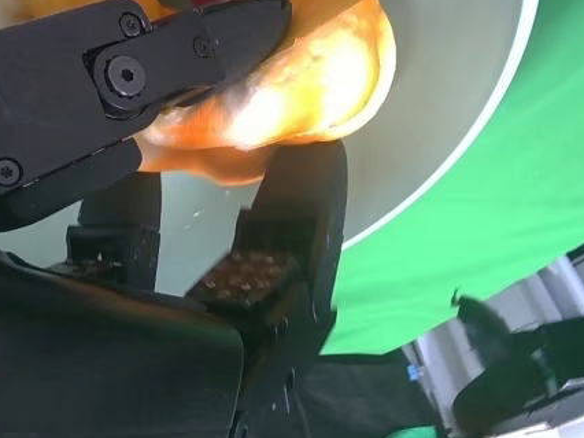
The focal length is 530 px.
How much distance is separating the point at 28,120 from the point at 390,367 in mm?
1191

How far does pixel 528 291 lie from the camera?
2115mm

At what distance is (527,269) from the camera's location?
1.869ft

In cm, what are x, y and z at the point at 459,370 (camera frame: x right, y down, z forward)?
(64.9, 58.4, 215.2)

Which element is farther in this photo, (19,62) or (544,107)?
(544,107)

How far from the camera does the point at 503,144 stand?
13.59 inches

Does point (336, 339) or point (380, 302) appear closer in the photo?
point (380, 302)

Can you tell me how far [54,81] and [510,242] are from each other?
46.7 cm

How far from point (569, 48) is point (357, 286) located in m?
0.27

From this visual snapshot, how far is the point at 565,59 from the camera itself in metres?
0.29

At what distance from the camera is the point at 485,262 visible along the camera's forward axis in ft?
1.70

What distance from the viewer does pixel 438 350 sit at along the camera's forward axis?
218.0 cm

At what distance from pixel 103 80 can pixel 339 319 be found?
1.550 ft

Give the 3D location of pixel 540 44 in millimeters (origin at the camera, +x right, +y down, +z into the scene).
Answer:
(125, -88, 271)

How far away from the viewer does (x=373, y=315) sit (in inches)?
22.23

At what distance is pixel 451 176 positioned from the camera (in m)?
0.36

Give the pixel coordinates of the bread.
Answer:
(310, 83)
